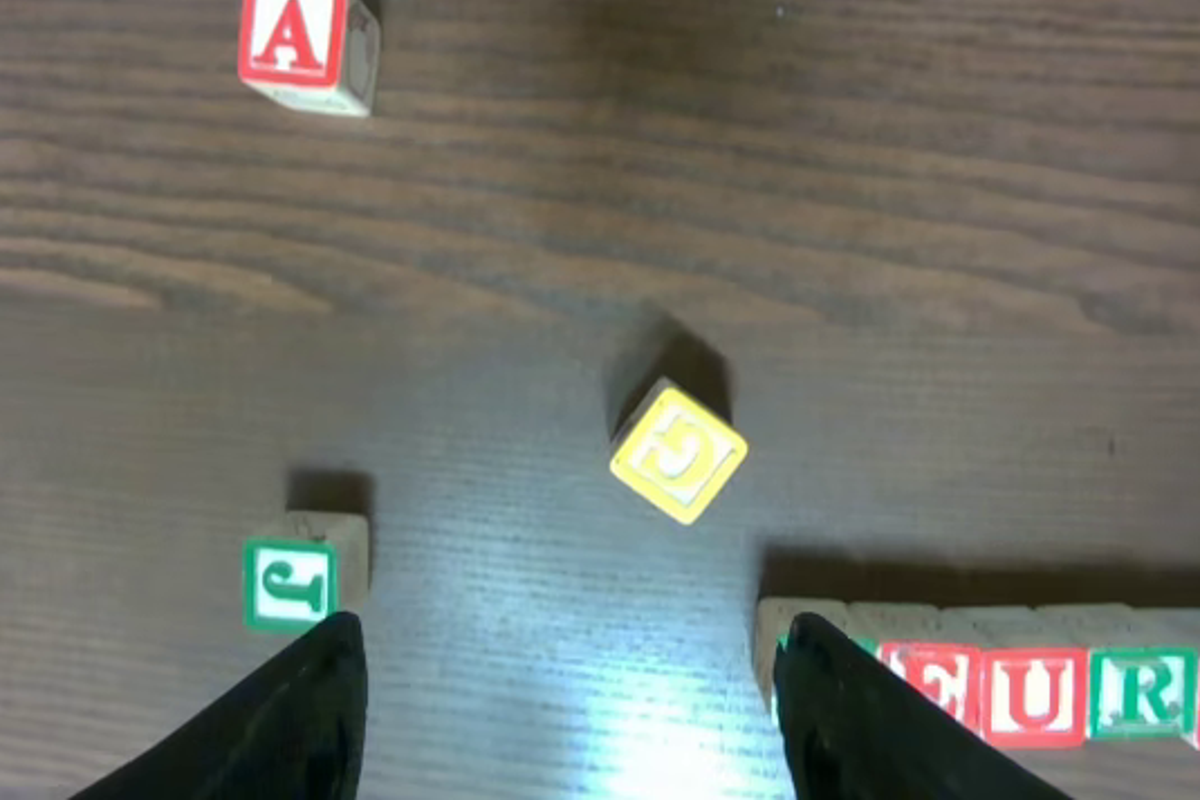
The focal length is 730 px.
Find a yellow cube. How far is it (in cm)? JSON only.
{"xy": [682, 451], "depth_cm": 21.2}
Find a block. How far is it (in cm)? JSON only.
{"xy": [308, 48], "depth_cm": 20.4}
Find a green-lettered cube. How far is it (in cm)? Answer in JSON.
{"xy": [1140, 677], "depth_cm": 20.8}
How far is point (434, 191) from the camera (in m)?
0.237
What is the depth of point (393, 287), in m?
0.242
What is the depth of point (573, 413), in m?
0.243
